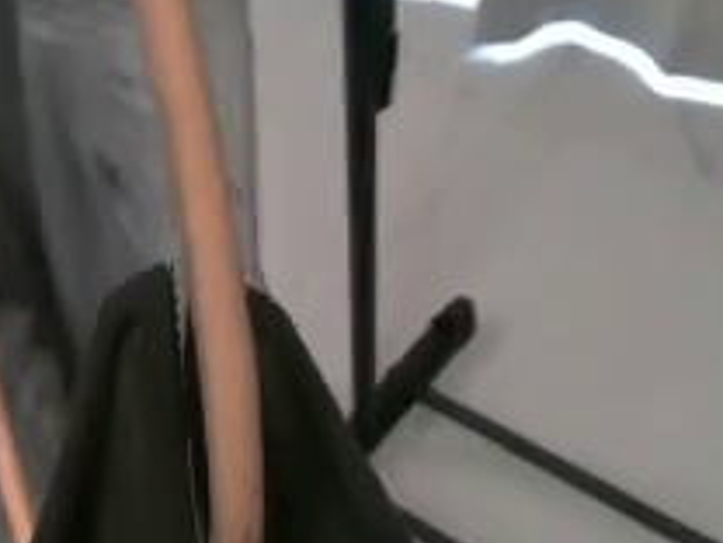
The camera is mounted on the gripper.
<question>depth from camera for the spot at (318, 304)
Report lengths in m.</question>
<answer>1.35 meters</answer>
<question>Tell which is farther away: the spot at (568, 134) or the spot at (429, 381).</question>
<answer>The spot at (568, 134)</answer>
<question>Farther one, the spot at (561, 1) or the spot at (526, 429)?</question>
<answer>The spot at (561, 1)</answer>
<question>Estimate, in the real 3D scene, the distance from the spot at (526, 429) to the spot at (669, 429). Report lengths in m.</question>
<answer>0.14 meters</answer>
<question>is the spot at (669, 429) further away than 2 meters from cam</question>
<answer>No</answer>
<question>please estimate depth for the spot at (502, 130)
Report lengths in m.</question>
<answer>1.52 meters</answer>
